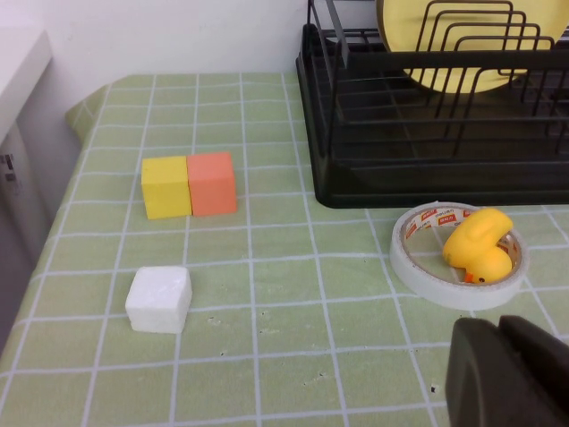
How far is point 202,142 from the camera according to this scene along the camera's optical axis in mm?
540

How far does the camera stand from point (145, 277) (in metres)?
0.361

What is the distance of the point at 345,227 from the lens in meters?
0.437

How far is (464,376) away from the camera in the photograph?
0.100 meters

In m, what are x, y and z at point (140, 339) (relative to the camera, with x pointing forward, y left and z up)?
(0.352, 0.094, -0.082)

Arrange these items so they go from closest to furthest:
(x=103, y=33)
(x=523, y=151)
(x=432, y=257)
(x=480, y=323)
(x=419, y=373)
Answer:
(x=480, y=323) < (x=419, y=373) < (x=432, y=257) < (x=523, y=151) < (x=103, y=33)

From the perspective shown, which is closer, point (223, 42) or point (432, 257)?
point (432, 257)

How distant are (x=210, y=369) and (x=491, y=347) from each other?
10.37 inches

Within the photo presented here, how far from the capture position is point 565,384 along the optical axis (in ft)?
0.280

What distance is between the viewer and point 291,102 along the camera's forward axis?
23.80 inches

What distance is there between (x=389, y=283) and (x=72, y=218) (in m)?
0.262

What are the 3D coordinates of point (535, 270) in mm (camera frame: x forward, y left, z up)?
(398, -183, -42)

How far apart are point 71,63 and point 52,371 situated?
455 millimetres

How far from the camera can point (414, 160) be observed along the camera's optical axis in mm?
434

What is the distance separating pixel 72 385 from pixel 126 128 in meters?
0.307

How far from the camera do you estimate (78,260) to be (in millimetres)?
410

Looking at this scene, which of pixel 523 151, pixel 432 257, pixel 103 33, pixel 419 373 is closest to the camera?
pixel 419 373

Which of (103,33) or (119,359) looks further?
(103,33)

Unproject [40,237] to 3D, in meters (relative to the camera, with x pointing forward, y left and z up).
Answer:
(0.753, 0.338, -0.034)

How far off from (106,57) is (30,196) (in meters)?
0.210

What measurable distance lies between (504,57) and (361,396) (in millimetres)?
243

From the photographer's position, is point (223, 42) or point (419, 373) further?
point (223, 42)

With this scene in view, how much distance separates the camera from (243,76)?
660 millimetres
